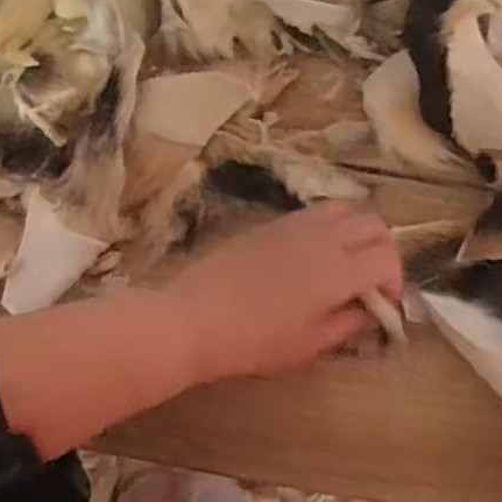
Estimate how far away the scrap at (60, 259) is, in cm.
43.2
